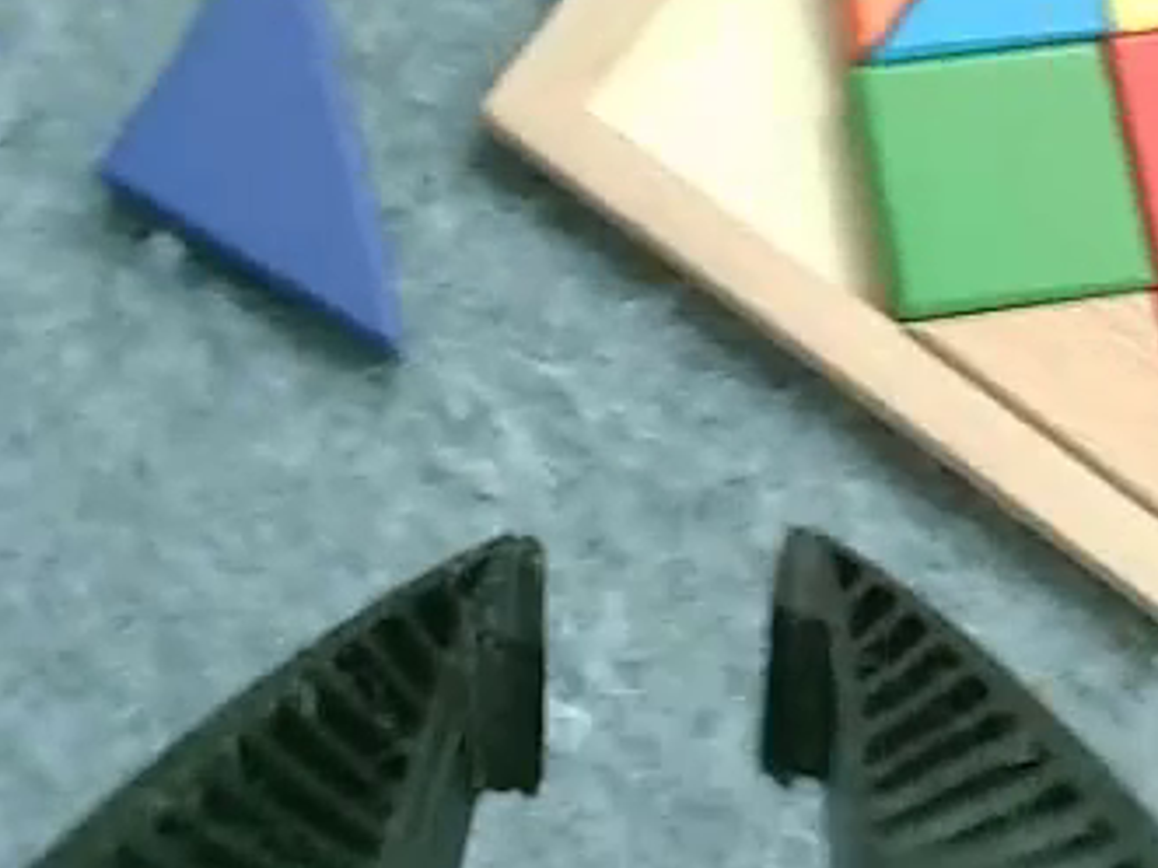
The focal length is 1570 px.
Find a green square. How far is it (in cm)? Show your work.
Pixel: (998, 145)
Edge pixels: (875, 194), (1128, 161)
Apparent span = √((1128 - 875)² + (194 - 161)²) = 255 px
Physical span ≈ 3.5 cm
Distance from the camera = focal length × physical span / apparent span = 1570 × 3.5 / 255 = 21.5 cm
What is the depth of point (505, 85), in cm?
21.4
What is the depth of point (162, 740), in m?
0.204
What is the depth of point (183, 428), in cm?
21.1
